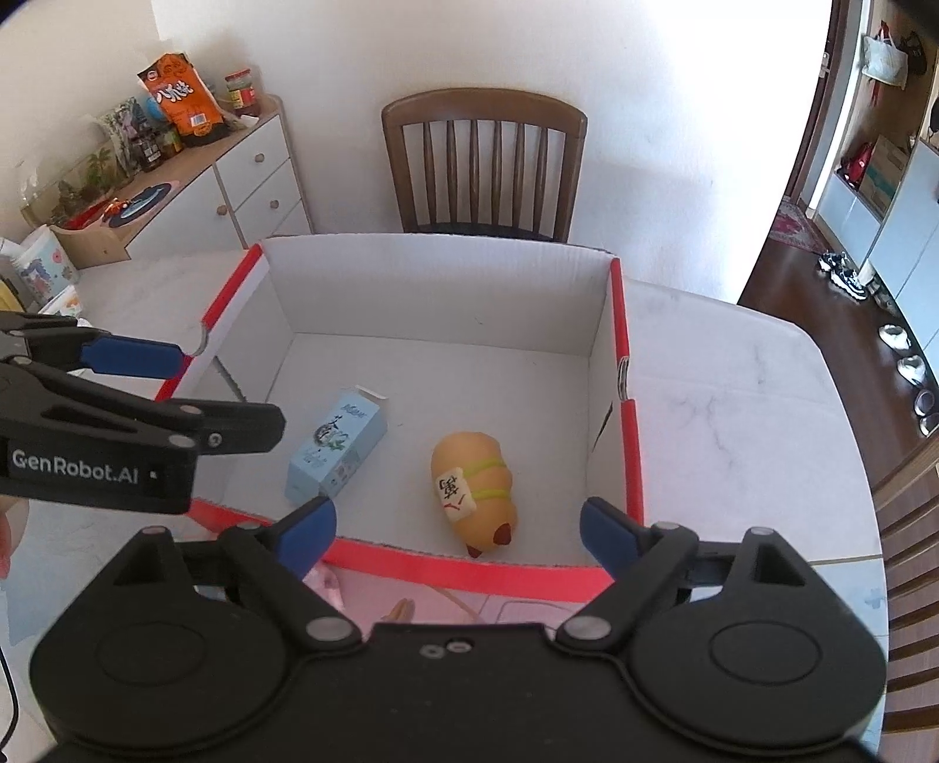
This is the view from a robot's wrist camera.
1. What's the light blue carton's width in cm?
4.0 centimetres
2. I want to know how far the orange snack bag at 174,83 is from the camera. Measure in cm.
60.5 centimetres
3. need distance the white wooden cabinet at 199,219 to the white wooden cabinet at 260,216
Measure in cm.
22.9 centimetres
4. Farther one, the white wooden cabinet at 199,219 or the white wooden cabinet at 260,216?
The white wooden cabinet at 260,216
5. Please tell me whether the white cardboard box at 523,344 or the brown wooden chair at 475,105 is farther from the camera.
The brown wooden chair
